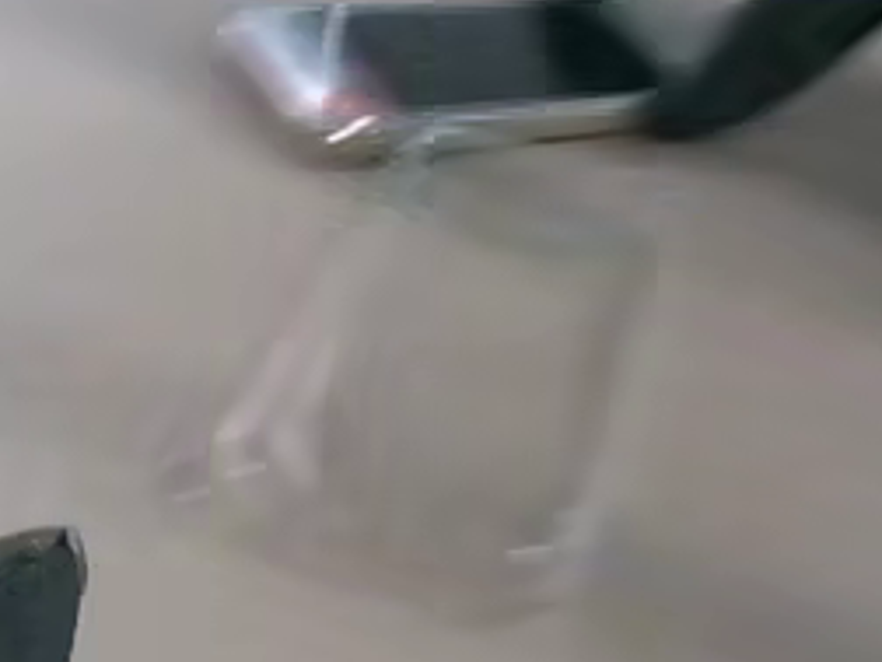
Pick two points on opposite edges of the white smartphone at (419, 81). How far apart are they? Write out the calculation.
Real size ≈ 9.5 cm
Edge pixels: (250, 85), (660, 77)
Size in pixels = √((660 - 250)² + (85 - 77)²) = 410 px
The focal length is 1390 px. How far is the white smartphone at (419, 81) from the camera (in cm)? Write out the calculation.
Distance = focal length × real size / size in pixels = 1390 × 9.5 / 410 = 32.2 cm
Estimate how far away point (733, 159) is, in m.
0.317
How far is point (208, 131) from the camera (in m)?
0.288
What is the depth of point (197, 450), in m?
0.215
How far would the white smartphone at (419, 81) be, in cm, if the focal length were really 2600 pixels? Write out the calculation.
Distance = focal length × real size / size in pixels = 2600 × 9.5 / 410 = 60.2 cm
